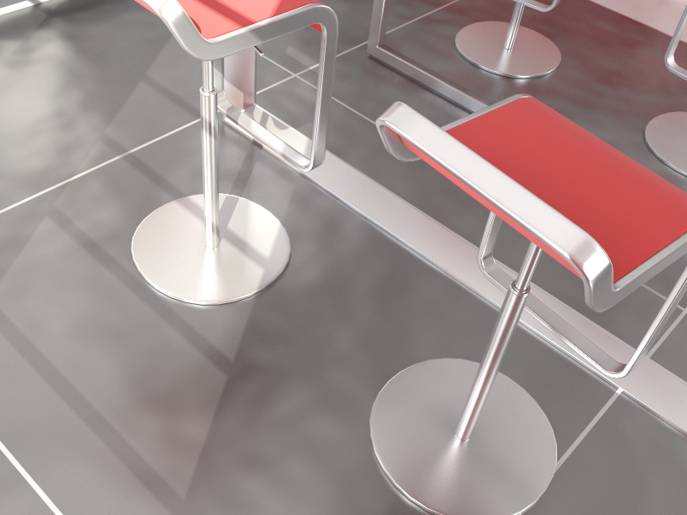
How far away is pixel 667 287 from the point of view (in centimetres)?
211

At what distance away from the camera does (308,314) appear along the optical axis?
74.9 inches

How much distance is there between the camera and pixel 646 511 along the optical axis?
1609 mm

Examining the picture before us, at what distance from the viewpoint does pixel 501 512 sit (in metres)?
1.56

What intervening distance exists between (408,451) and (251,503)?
13.9 inches

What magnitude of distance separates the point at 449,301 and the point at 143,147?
105 cm

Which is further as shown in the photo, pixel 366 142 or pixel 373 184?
pixel 366 142

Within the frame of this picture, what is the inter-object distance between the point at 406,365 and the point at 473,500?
1.21 feet

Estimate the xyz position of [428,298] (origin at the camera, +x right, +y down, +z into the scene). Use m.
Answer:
(0.22, 0.11, 1.99)

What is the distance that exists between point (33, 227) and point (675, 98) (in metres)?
2.30

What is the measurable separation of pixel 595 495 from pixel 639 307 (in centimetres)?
62

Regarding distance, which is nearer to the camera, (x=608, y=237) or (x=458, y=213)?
(x=608, y=237)

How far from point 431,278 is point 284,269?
0.40 m

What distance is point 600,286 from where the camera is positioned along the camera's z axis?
0.94m

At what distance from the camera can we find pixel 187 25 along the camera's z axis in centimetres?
129

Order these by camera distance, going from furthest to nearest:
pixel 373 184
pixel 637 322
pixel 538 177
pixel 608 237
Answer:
pixel 373 184 → pixel 637 322 → pixel 538 177 → pixel 608 237

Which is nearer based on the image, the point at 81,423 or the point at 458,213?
the point at 81,423

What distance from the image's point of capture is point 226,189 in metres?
2.22

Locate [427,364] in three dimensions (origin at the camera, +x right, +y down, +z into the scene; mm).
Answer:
(202, 256, 1816)

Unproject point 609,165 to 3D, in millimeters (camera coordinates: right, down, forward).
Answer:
(425, -147, 1213)

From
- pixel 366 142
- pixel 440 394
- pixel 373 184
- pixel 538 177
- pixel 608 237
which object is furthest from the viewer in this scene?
pixel 366 142

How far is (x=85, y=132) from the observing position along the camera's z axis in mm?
2338

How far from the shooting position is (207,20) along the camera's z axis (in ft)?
4.64
